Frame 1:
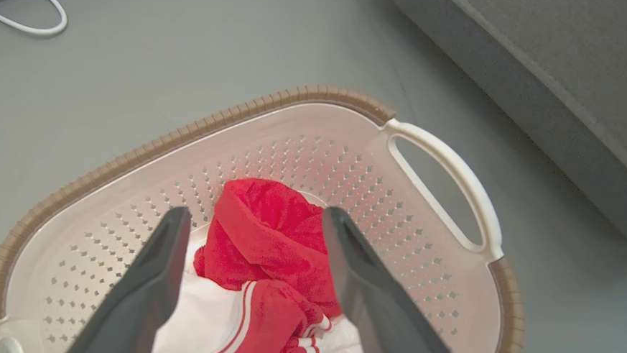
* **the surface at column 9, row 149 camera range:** 14.4 in
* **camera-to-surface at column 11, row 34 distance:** 16.9 in
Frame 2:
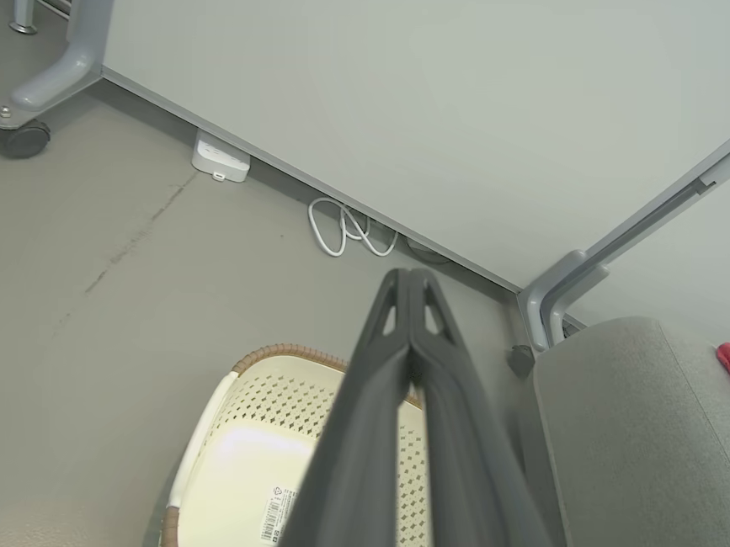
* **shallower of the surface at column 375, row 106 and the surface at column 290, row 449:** the surface at column 290, row 449
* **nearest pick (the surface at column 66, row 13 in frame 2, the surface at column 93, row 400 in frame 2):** the surface at column 93, row 400 in frame 2
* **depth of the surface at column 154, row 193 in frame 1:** 10.5 in
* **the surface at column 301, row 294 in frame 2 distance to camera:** 28.2 in
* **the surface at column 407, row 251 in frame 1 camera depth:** 11.8 in
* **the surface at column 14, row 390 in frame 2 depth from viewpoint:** 18.1 in
